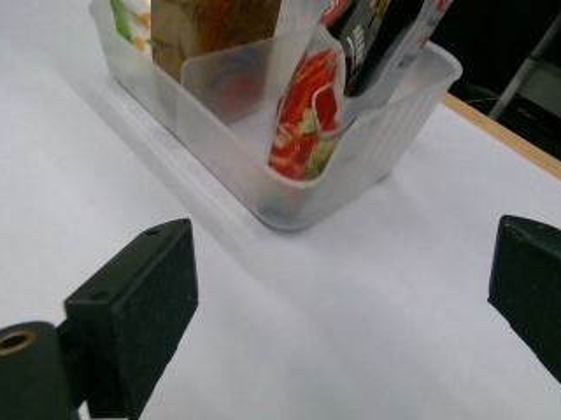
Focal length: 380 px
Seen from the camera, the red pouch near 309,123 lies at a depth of 21.1 centimetres.
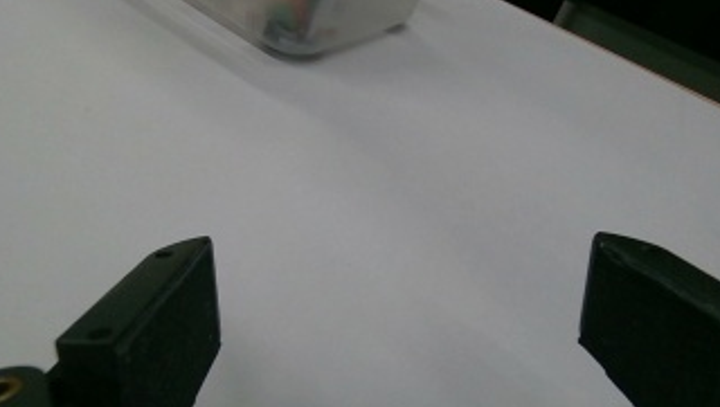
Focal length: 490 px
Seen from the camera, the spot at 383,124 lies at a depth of 24.8 centimetres.
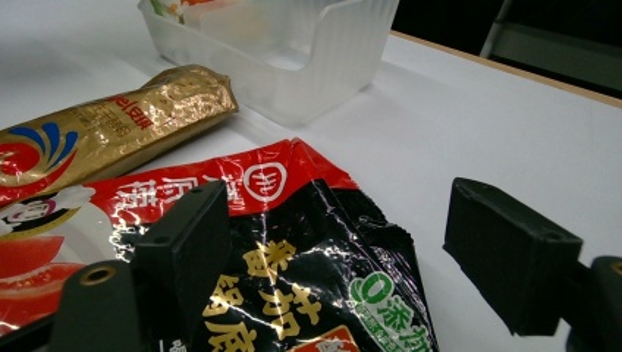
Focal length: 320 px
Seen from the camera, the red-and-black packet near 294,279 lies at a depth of 14.0 centimetres.
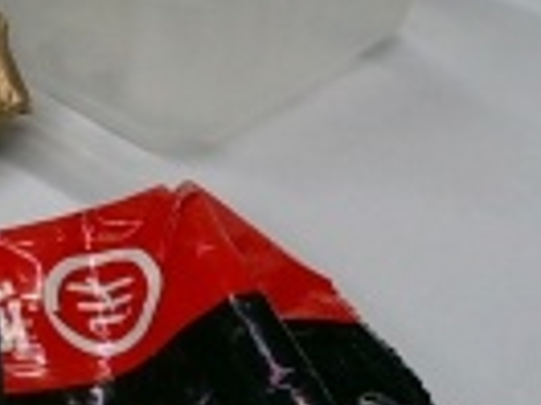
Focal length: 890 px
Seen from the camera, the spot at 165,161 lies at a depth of 26.7 centimetres.
